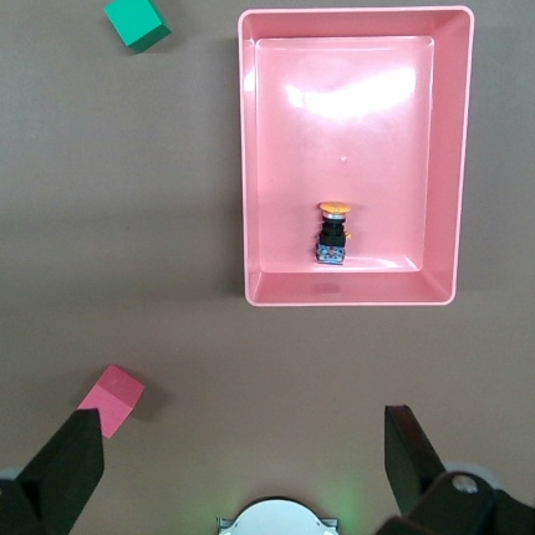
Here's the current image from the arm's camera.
Prompt: What's the distance between the gripper's fingertips and the pink tray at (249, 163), in m? Roughly is fine. Reply in plain English.
Response: I'd put it at 0.43 metres.

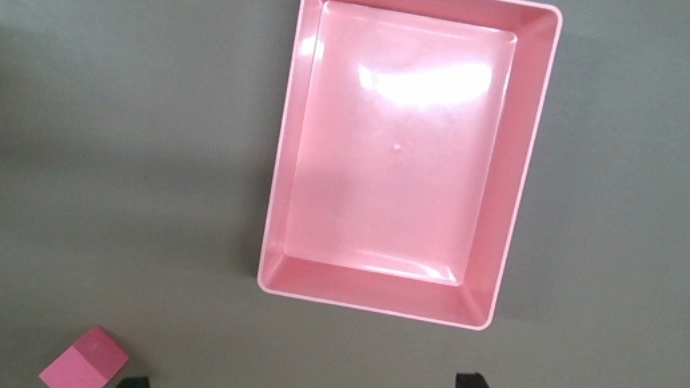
Prompt: What's the distance between the gripper's fingertips and the pink tray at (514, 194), in m? Roughly is fine. Reply in plain English.
Response: I'd put it at 0.40 metres.

